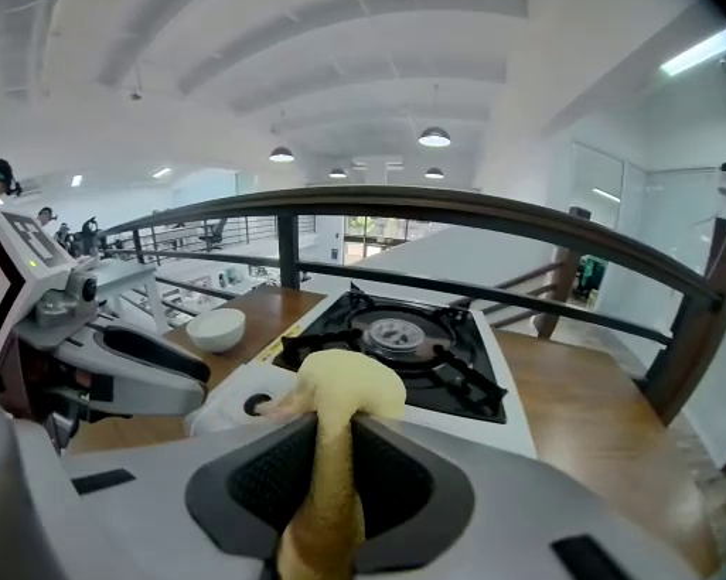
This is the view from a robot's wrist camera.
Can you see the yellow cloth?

Yes

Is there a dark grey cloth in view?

No

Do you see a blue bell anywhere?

No

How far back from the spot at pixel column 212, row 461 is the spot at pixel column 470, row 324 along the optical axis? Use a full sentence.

The depth of the spot at pixel column 470, row 324 exceeds that of the spot at pixel column 212, row 461 by 250 mm.

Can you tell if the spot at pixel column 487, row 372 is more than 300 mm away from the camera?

No

